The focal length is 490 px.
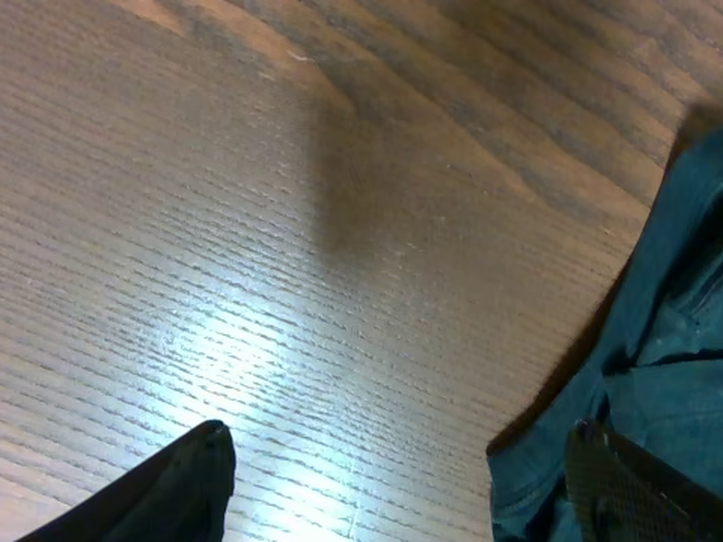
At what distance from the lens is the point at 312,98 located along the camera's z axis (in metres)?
0.17

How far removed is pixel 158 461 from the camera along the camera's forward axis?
76mm

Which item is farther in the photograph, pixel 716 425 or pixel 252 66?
pixel 716 425

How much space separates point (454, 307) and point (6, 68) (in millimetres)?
171

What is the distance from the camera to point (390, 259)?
7.19 inches

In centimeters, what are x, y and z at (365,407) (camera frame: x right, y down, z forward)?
(0.2, 5.4, 19.3)

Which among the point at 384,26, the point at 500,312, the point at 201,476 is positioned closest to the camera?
the point at 201,476

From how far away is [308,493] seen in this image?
19.9 cm

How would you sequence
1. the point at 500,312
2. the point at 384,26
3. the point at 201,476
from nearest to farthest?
1. the point at 201,476
2. the point at 384,26
3. the point at 500,312

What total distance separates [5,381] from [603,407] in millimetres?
230

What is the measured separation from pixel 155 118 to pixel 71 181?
0.04 m

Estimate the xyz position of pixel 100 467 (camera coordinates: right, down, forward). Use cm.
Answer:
(-9.9, 7.5, 19.4)

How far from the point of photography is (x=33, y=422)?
189 millimetres

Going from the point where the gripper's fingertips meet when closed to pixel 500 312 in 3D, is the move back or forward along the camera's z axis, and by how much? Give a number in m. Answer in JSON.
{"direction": "forward", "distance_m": 0.093}

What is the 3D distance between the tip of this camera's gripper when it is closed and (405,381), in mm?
98

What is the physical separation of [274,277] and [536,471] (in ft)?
0.44

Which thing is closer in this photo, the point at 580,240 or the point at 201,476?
the point at 201,476

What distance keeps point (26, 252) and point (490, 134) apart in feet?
0.55

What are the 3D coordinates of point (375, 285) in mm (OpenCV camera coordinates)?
(6, 5, 184)

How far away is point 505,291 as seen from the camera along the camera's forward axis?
7.34 inches

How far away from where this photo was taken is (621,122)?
0.18m

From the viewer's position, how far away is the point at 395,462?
198mm

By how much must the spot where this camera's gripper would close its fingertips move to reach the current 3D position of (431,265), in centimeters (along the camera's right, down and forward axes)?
(2.0, -3.6, 8.9)

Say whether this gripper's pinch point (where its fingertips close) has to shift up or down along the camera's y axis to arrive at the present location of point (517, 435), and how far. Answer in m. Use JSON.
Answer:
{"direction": "down", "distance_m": 0.035}

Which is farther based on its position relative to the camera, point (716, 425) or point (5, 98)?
point (716, 425)

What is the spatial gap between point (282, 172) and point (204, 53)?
46mm

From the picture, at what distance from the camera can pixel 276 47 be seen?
0.17m
